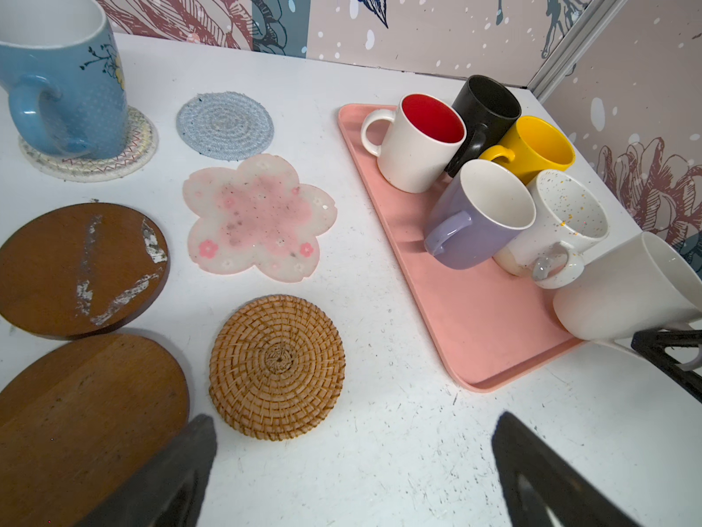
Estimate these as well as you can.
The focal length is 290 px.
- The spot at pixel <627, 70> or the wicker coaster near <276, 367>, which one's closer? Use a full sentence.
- Depth-wise, of the wicker coaster near <276, 367> and the spot at pixel <627, 70>, the nearer is the wicker coaster near <276, 367>.
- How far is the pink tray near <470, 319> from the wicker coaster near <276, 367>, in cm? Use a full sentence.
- A string stretched from the pink tray near <470, 319> to the wicker coaster near <276, 367> would measure 20.7 cm.
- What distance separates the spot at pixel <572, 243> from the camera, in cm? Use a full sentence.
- From the viewpoint of this photo, the spot at pixel <572, 243> is 29.7 cm away.
